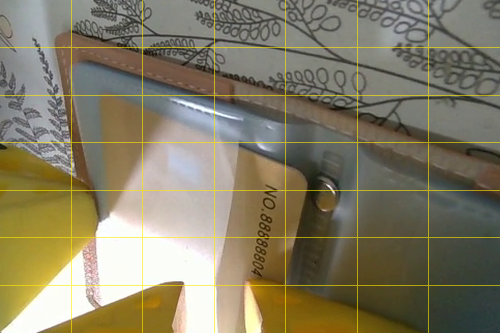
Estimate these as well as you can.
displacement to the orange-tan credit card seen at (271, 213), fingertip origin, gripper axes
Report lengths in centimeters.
Estimate: 1.0cm to the right, 2.6cm up and 0.3cm back.
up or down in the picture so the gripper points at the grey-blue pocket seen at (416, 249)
The gripper should go up.
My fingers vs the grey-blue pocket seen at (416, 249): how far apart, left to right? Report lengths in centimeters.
3.1cm to the right, roughly.
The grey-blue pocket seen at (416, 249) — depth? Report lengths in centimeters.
That's 6.5cm.
